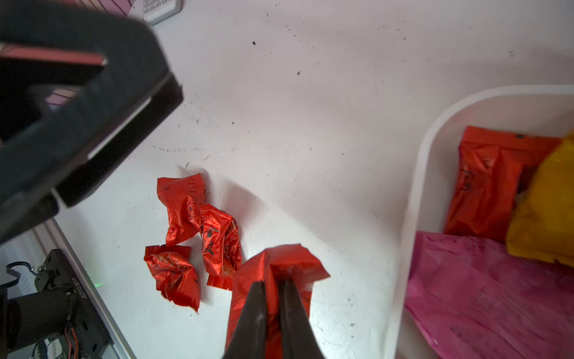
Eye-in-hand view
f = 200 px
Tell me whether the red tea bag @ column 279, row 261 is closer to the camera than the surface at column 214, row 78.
Yes.
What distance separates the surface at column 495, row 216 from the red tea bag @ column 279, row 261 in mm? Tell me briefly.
They're about 167 mm apart.
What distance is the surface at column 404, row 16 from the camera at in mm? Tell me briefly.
It's 223 mm away.
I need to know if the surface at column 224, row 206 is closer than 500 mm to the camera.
Yes.
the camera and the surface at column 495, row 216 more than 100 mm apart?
Yes.
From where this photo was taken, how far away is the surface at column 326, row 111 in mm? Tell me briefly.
Its depth is about 232 mm.
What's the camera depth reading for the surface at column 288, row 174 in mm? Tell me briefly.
It's about 234 mm away.
